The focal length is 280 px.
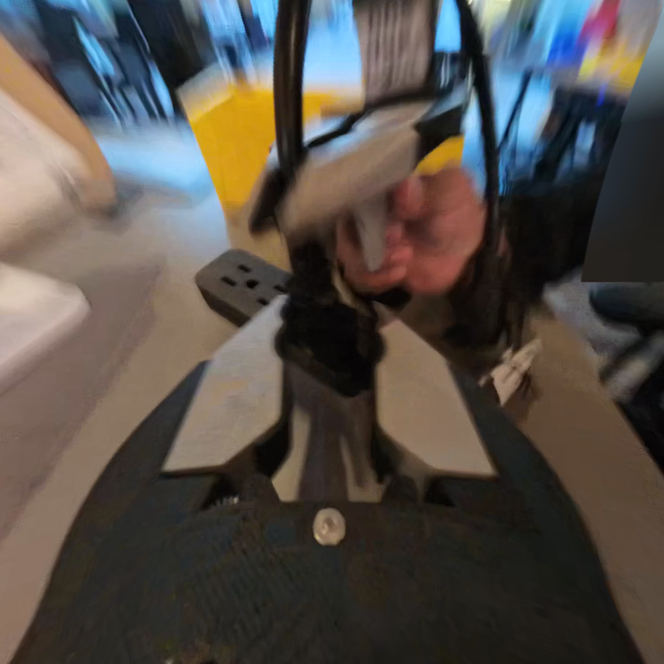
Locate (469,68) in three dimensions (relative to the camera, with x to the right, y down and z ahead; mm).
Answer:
(68, -130, 138)

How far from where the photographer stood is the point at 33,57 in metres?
1.67

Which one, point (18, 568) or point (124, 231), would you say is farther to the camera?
point (124, 231)

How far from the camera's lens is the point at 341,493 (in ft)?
0.48

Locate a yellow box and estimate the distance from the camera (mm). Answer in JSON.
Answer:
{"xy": [233, 144], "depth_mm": 291}

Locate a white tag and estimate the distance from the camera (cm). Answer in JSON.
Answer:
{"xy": [514, 366], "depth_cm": 18.8}

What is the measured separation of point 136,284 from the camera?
0.828ft

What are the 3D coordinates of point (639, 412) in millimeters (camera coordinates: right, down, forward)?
(391, 103, 354)

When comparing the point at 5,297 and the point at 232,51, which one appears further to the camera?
the point at 232,51

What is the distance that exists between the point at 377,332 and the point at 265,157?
28.3 centimetres

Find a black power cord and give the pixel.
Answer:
(287, 90)

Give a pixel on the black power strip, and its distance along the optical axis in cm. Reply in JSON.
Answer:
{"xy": [244, 284], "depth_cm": 17.9}

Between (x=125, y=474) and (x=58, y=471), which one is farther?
(x=58, y=471)

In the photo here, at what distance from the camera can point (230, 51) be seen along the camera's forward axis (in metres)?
2.06

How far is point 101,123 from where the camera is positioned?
1.868ft

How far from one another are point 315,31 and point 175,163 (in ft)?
7.50

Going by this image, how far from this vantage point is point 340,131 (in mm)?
129

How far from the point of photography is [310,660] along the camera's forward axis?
37 mm

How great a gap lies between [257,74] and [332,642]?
111.86 inches

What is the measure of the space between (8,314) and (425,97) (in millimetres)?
327

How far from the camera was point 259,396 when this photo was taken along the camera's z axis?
0.08 m
